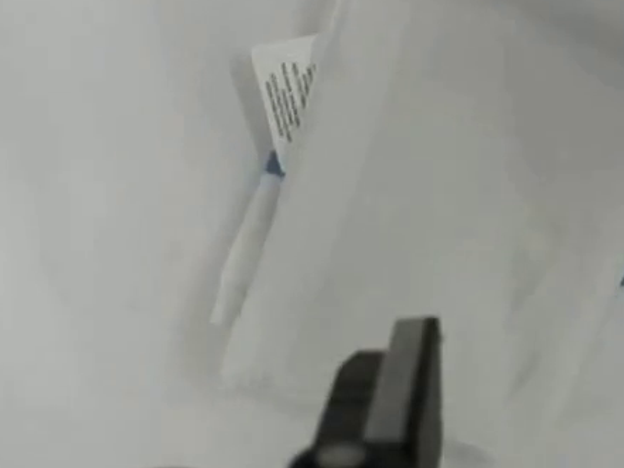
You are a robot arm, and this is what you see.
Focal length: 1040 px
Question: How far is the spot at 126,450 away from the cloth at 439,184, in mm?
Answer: 185 mm

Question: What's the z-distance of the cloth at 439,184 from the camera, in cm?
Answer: 41.4 cm

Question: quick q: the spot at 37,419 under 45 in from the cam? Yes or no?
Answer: yes

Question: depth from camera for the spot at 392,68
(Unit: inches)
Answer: 15.8 in

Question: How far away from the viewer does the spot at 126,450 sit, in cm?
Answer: 48.0 cm

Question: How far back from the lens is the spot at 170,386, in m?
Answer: 0.467 m

